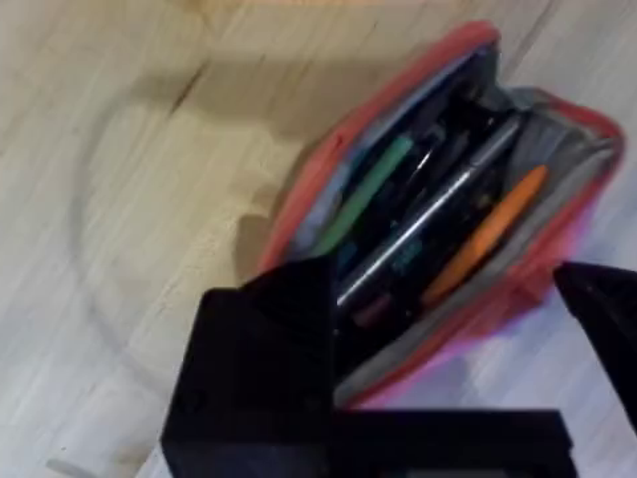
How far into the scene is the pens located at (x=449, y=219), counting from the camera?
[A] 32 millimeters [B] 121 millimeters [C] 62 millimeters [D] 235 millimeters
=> [D] 235 millimeters
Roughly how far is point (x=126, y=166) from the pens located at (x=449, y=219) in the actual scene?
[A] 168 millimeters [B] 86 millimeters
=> [A] 168 millimeters
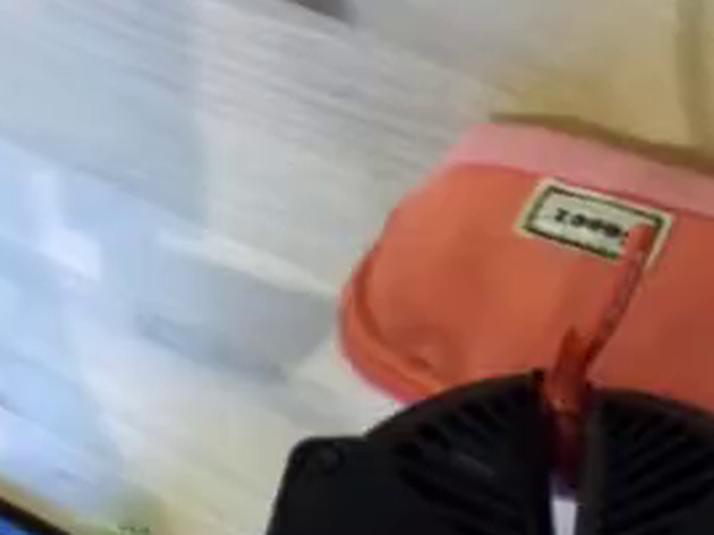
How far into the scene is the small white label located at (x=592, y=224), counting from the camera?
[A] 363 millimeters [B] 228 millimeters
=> [B] 228 millimeters
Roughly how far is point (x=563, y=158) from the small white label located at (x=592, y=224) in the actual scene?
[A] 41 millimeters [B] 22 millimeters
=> [A] 41 millimeters
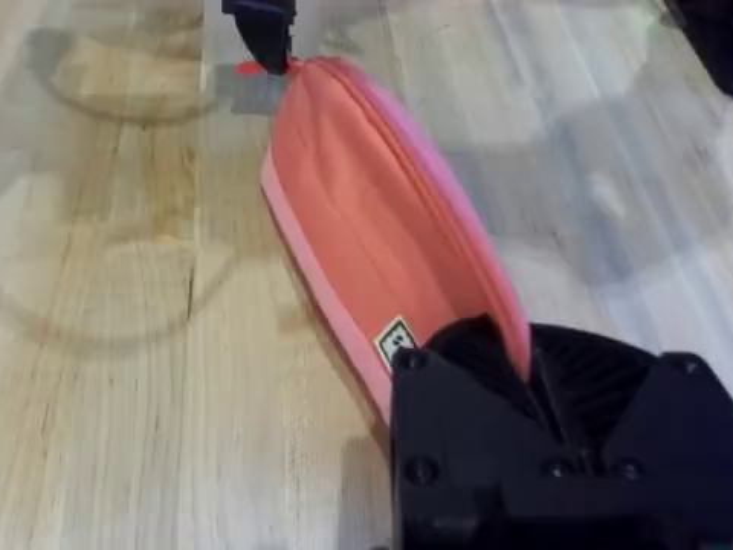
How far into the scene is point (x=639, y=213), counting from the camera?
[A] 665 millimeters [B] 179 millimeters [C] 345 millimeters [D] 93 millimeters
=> [C] 345 millimeters
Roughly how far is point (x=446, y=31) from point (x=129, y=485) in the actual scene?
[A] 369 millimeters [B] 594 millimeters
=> [A] 369 millimeters
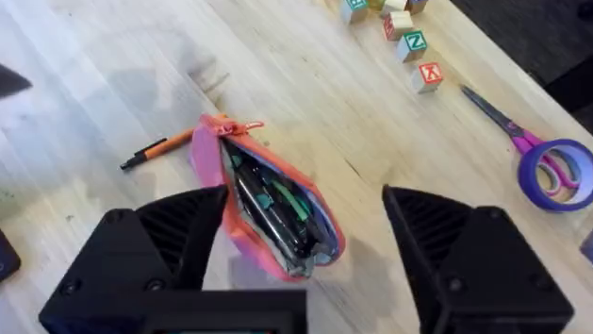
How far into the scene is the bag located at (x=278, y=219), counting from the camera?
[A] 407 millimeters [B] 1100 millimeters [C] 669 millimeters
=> [A] 407 millimeters
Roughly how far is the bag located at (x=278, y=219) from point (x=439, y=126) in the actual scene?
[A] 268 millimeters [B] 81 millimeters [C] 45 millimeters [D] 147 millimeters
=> [A] 268 millimeters
